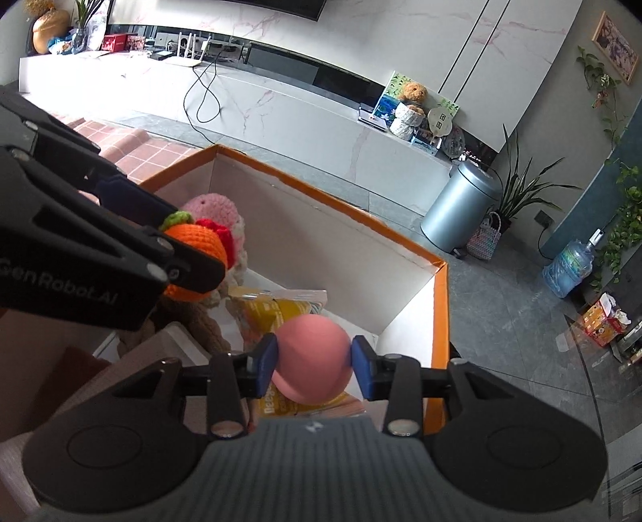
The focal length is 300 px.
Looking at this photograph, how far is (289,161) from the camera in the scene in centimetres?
139.5

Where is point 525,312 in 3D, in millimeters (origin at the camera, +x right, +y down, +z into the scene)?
(1093, 220, 1289)

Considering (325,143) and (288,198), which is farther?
(325,143)

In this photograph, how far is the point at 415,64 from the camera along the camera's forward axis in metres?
1.20

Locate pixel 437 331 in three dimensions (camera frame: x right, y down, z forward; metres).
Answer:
(0.079, 0.039, 0.182)

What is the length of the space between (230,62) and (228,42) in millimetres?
122

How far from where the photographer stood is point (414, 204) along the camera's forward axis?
1.48 meters

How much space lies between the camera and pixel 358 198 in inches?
54.58

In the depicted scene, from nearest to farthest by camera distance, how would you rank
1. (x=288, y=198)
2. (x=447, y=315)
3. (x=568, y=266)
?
(x=447, y=315), (x=288, y=198), (x=568, y=266)

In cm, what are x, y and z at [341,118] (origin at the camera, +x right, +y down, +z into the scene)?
(11.2, -69.4, 124.3)

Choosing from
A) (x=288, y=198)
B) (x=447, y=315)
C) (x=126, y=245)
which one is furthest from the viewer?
(x=288, y=198)

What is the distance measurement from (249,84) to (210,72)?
21.6cm

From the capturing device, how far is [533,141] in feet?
4.29

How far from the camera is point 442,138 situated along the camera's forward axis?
1354 mm

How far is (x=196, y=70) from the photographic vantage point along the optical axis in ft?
3.72

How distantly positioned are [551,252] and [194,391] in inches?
97.24

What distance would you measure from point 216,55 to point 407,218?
4.409ft

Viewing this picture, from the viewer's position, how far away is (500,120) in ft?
4.21

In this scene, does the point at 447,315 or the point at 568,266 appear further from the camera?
the point at 568,266

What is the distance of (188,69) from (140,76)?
1.053 feet

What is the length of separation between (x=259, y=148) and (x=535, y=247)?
6.507 feet

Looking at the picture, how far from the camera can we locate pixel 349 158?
1373 millimetres

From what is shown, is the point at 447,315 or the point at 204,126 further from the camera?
the point at 204,126
